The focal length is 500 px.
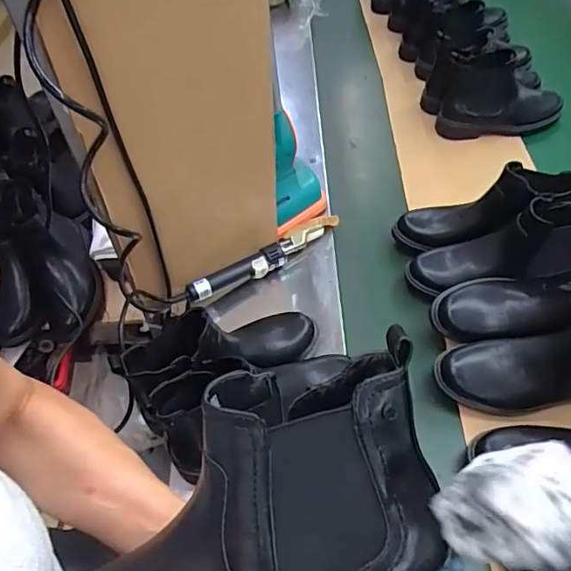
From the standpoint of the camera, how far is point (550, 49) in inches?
55.33

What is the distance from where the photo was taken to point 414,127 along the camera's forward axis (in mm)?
1087

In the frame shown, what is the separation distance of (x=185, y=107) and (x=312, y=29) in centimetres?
81.0

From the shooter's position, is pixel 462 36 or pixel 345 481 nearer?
pixel 345 481

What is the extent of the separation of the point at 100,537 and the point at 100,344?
695 millimetres

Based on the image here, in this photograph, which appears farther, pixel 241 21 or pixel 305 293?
pixel 305 293

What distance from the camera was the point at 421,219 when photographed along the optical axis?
32.80 inches

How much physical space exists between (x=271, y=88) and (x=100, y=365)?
2.072ft

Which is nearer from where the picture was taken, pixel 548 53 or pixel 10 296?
pixel 10 296

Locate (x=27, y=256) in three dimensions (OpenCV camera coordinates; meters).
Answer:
(-0.425, -0.048, 0.799)

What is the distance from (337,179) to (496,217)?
0.366 metres

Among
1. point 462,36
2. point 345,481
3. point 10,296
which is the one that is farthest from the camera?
point 462,36

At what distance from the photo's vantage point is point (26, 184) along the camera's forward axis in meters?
0.821

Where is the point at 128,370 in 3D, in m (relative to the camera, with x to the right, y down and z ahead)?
(-0.170, 0.091, 0.536)

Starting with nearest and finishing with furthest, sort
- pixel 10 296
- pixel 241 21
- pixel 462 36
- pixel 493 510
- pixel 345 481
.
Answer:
pixel 493 510 → pixel 345 481 → pixel 241 21 → pixel 10 296 → pixel 462 36

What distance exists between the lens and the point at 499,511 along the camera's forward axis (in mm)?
223

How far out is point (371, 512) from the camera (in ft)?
0.862

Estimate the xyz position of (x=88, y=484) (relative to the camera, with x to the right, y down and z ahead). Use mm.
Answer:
(-145, 146, 368)

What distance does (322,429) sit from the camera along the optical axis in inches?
10.12

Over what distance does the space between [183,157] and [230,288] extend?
11.66 inches

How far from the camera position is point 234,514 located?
0.262 m

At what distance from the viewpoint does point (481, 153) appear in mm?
1056

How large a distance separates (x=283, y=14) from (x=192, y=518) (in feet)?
4.991
